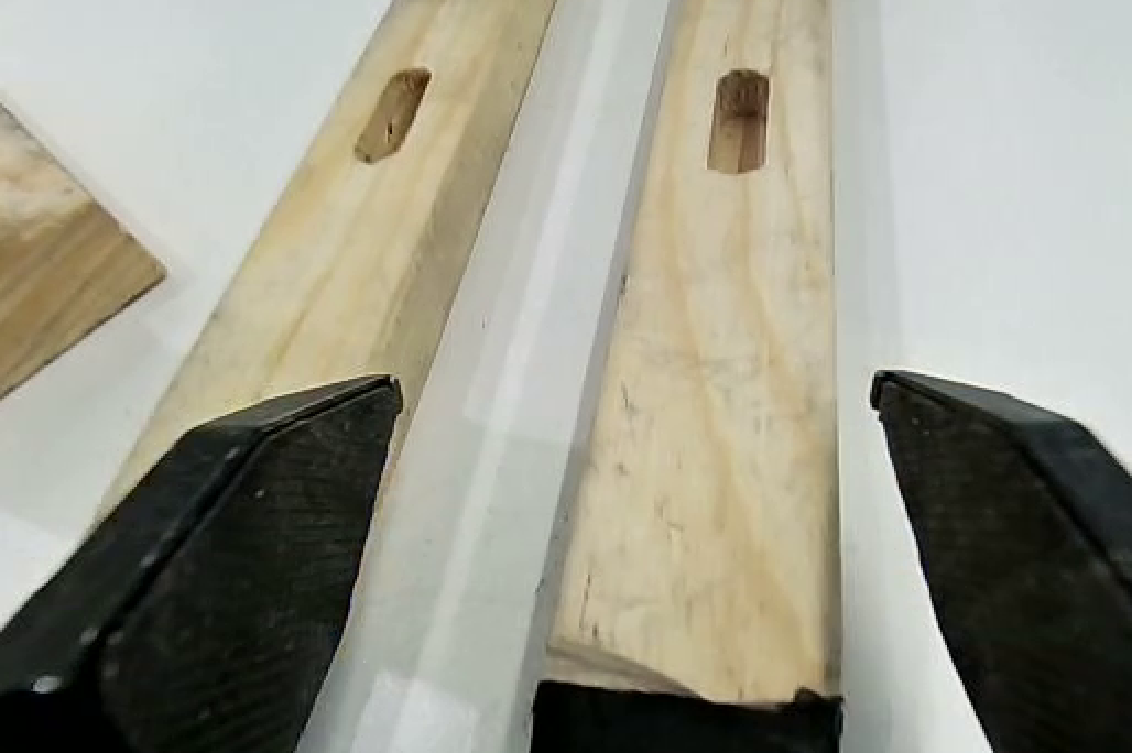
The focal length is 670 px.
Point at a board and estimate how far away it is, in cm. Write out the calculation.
Position in the image: (346, 282)
Opposite edges: (295, 175), (461, 271)
Apparent span = √((461 - 295)² + (271 - 175)²) = 192 px
Real span ≈ 3.9 cm
Distance from the camera = focal length · real span / apparent span = 670 · 3.9 / 192 = 13.6 cm
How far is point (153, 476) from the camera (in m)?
0.064
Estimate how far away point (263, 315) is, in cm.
12.2
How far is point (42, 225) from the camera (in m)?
0.135
